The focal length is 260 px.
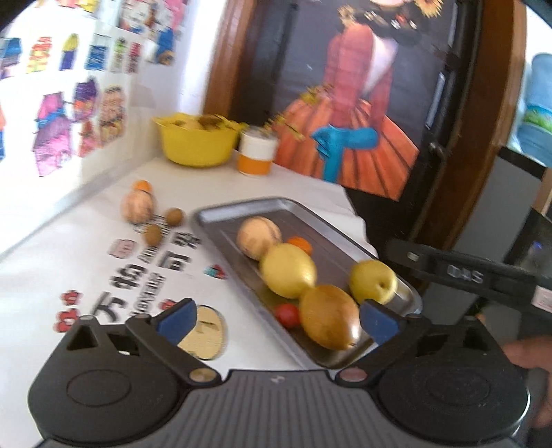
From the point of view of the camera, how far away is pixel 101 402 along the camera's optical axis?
38 mm

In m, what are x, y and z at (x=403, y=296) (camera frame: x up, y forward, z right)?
(-0.079, 0.302, 0.165)

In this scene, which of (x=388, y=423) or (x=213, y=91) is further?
(x=213, y=91)

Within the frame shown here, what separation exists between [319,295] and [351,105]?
808 millimetres

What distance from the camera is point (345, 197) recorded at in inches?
23.63

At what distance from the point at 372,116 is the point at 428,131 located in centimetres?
25.8

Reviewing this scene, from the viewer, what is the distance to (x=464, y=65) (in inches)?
25.76

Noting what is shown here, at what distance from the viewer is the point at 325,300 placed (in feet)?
0.704

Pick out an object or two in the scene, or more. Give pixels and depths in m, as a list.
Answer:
- yellow pear (373, 282): 0.252 m
- small red tomato (286, 315): 0.230 m
- striped melon (258, 237): 0.296 m
- brown-yellow mango (329, 321): 0.203 m
- yellow lemon (287, 270): 0.250 m
- metal tray (344, 238): 0.382 m

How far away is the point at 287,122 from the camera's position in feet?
2.740

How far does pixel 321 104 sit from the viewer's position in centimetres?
80.0

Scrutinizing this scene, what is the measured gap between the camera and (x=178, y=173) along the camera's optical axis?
1.622ft

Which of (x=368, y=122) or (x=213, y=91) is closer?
(x=213, y=91)

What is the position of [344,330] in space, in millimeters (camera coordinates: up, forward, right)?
(-79, 200, 56)

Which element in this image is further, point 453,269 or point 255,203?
point 255,203

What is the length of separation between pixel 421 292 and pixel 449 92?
83.0 centimetres

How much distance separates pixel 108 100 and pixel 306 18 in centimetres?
71.3

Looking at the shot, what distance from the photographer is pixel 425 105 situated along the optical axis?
2.547 ft
